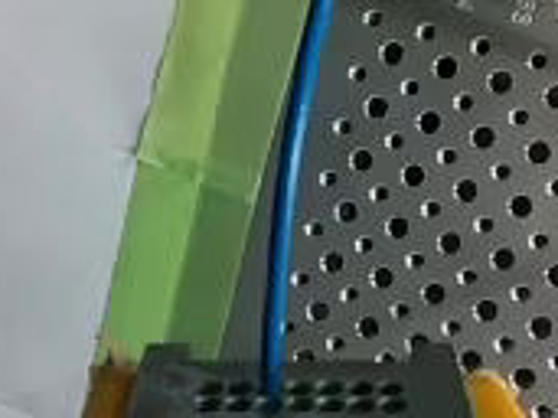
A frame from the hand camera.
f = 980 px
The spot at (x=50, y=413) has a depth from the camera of 40.9 cm.
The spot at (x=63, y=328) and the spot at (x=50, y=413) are 3.7 cm apart.
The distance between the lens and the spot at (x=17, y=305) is 40.8 cm.
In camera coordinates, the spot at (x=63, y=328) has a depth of 40.3 cm.
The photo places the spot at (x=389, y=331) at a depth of 36.9 cm.
